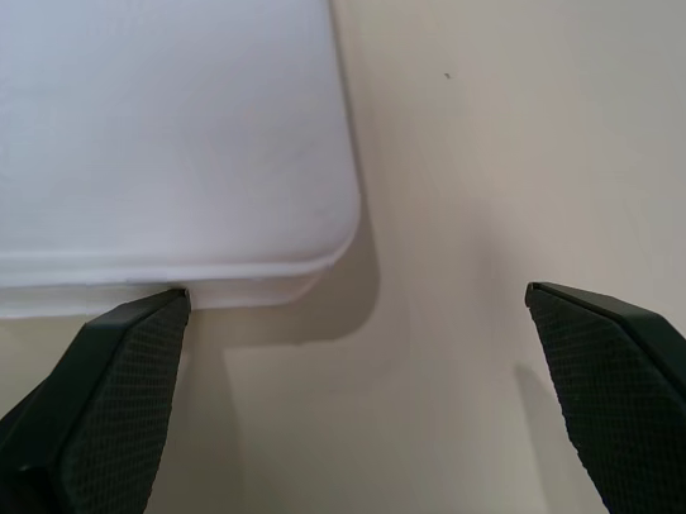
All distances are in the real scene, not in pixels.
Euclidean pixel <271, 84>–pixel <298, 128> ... 0.5 inches.
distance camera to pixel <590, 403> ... 3.2 inches.
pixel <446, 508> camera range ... 4.1 inches.
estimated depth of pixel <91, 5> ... 3.9 inches.
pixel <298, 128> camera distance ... 4.1 inches.
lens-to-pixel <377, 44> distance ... 6.1 inches.
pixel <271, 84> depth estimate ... 4.1 inches.
